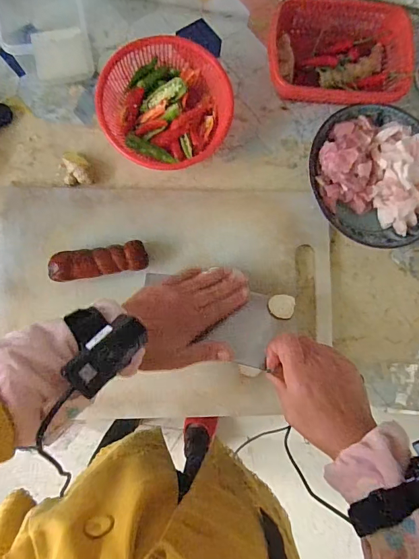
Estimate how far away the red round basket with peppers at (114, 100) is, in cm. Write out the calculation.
Opposite edges: (94, 102), (233, 102)
Real size: about 18.5 cm
Size in pixels = 233 - 94 = 139 px
Focal length: about 390 px
Depth = focal length * real size / size in pixels = 390 * 18.5 / 139 = 51.9 cm
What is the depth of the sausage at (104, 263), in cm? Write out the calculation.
Opposite edges: (47, 270), (148, 254)
Real size: about 13.0 cm
Size in pixels = sqrt((148 - 47)^2 + (270 - 254)^2) = 102 px
Depth = focal length * real size / size in pixels = 390 * 13.0 / 102 = 49.7 cm
